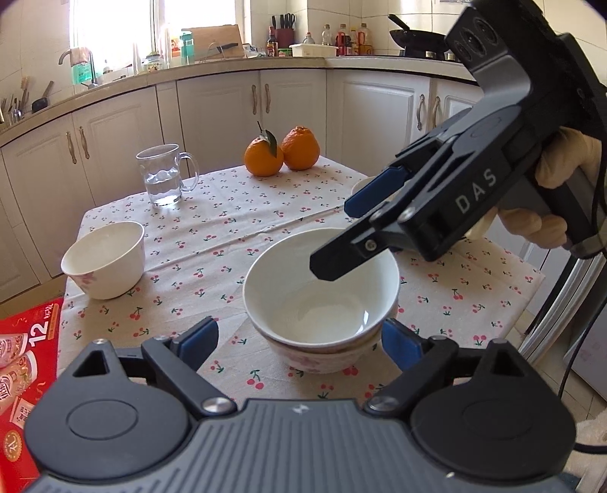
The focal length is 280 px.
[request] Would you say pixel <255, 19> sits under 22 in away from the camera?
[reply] no
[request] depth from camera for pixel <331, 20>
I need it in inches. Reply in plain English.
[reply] From where the picture was taken, pixel <331, 20> is about 50.0 in away.
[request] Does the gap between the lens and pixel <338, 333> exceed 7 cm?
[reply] yes
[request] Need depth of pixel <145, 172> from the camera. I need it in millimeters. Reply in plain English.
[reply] Pixel <145, 172> lies at roughly 411 mm from the camera.
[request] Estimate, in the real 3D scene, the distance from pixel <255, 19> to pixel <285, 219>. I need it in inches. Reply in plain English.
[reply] The distance separating pixel <255, 19> and pixel <285, 219> is roughly 66.8 in.
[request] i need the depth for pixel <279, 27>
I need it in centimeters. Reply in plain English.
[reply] From the lens, pixel <279, 27> is about 134.7 cm away.
